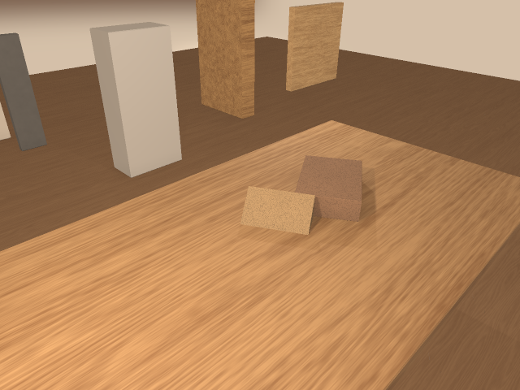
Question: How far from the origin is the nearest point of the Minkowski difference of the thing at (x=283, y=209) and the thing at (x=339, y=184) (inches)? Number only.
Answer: 0.3

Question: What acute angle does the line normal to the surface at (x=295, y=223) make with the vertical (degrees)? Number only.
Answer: 43

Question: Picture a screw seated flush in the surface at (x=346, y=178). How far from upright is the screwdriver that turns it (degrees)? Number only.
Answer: 0

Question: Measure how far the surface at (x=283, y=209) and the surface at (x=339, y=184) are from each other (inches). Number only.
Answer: 6.3

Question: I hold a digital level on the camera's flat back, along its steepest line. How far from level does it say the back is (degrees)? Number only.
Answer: 60

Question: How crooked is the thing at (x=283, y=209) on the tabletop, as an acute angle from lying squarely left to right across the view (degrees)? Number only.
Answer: 15

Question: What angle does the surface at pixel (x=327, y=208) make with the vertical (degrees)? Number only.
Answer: 0

